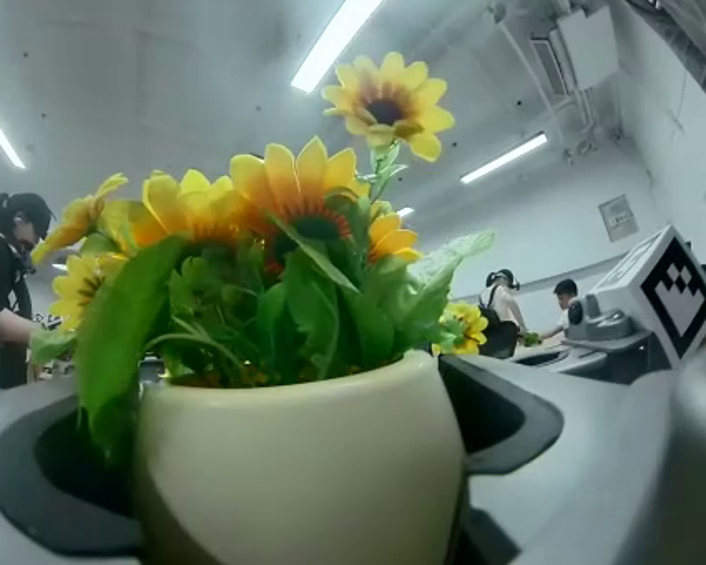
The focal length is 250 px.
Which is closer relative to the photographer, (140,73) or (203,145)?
(140,73)

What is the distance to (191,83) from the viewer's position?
1.780 m

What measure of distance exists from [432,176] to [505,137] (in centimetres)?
124.9

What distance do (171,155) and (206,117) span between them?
944 mm

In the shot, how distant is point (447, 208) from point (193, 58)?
14.977 feet

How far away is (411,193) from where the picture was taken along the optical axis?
434.7 centimetres

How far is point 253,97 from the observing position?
7.162 feet

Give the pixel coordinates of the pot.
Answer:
[299,491]

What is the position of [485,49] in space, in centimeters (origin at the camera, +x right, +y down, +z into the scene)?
(146.5, -216.0, 181.0)

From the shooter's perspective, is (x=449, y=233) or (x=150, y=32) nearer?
(x=150, y=32)

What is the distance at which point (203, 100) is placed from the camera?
2.026 meters

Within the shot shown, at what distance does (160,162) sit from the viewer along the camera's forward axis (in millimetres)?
2692

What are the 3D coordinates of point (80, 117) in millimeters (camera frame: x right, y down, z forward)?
(-3211, -1984, 1470)

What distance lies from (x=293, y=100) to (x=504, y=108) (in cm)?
259.6

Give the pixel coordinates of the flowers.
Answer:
(286,200)

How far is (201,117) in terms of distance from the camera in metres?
2.233

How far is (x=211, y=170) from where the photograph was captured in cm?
316.7

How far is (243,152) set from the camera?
2.971m
